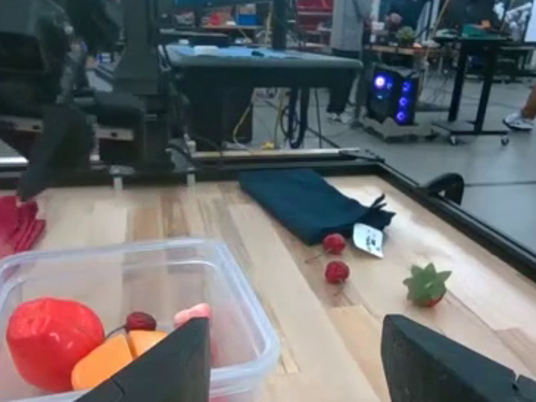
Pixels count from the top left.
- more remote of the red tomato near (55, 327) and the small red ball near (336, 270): the small red ball
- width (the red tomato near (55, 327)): 2 inches
